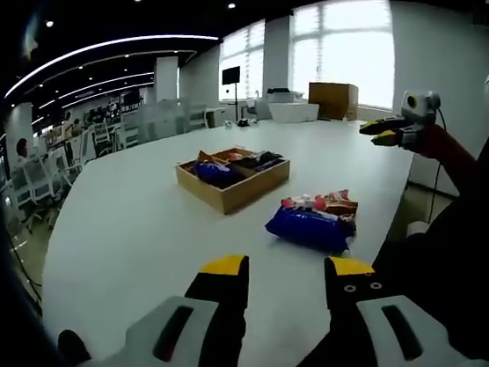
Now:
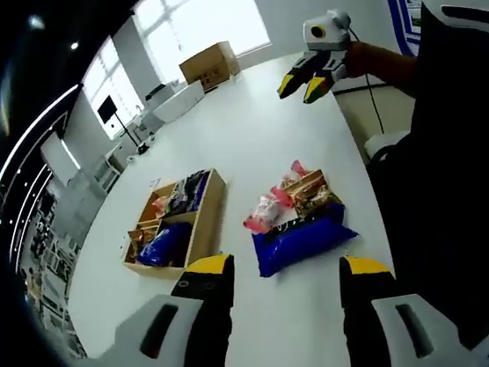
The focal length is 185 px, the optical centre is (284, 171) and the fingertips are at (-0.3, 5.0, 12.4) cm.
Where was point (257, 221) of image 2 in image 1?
[291, 202]
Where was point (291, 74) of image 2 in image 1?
[377, 121]
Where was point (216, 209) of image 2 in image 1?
[270, 183]
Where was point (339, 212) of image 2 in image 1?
[348, 230]
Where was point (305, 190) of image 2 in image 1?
[337, 207]
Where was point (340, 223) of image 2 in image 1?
[345, 237]
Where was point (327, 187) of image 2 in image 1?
[353, 217]
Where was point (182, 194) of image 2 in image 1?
[257, 156]
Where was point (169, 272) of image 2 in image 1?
[207, 189]
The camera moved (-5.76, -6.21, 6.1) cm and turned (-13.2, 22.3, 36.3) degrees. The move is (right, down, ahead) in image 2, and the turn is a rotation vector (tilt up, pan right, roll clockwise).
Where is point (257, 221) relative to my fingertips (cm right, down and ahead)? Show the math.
Match in image 1: (291, 202)
Lens distortion: small
With the camera's turn undone = (291, 202) rotated by (13.2, -22.3, -36.3) degrees = (226, 174)
Parallax in y = 174 - 221 = -47 px
Pixels from centre = 174 - 171 = 3 px
Depth = (focal length × move down - pixels from centre × move ahead) / parallax = (185 × (-6.21) - 3 × 6.1) / (-47) = (-1148.85 - 18.3) / (-47) = -1167.15 / (-47) = 24.8 cm
Right of the camera ≈ -3.7 cm
Down from the camera ≈ 6.9 cm
From the fingertips = (right, down, depth) - fingertips = (-3.7, 6.9, 24.8) - (-0.3, 5.0, 12.4) = (-3.4, 1.9, 12.4) cm
Would the fingertips close on that exact spot? no
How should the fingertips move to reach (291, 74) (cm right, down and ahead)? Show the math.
Match in image 1: (377, 121)
Lens distortion: too large to triangulate
Depth ≈ 28.0 cm
Right of the camera ≈ 1.3 cm
Down from the camera ≈ -16.3 cm
From the fingertips = (right, down, depth) - fingertips = (1.3, -16.3, 28.0) - (-0.3, 5.0, 12.4) = (1.6, -21.3, 15.6) cm
Would the fingertips close on that exact spot? no
